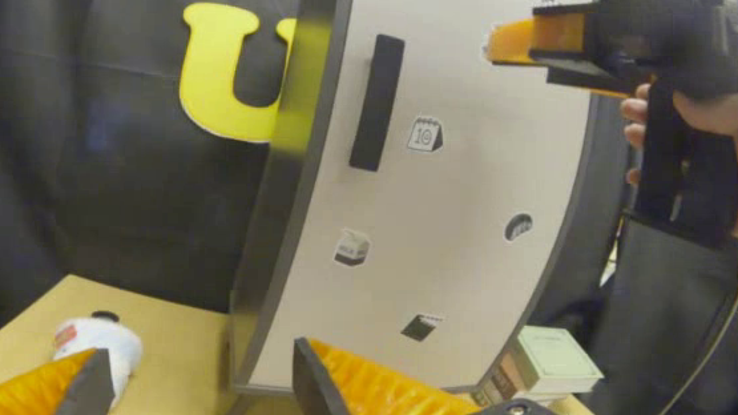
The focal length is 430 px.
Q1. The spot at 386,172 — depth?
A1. 17.7 in.

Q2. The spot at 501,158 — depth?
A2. 19.6 in.

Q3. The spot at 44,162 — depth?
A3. 25.9 in.

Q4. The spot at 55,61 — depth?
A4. 24.4 in.

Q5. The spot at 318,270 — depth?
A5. 18.0 in.

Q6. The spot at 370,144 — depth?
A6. 17.1 in.

